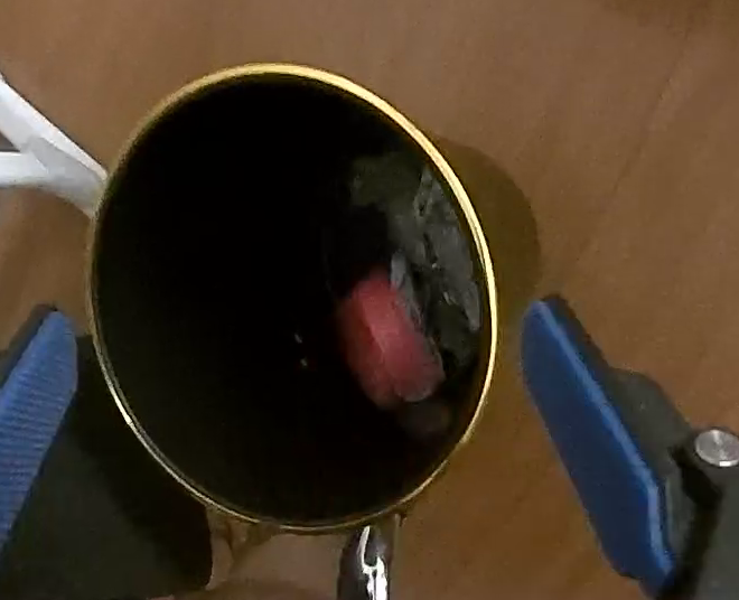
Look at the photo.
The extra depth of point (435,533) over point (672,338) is 8.1 cm.
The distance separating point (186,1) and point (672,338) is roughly 54.1 cm.
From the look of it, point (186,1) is 62.0 cm from the camera.
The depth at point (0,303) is 81.1 cm.
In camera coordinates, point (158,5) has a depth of 63.5 cm.
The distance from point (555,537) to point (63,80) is 69.3 cm.
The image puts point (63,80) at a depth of 70.6 cm.
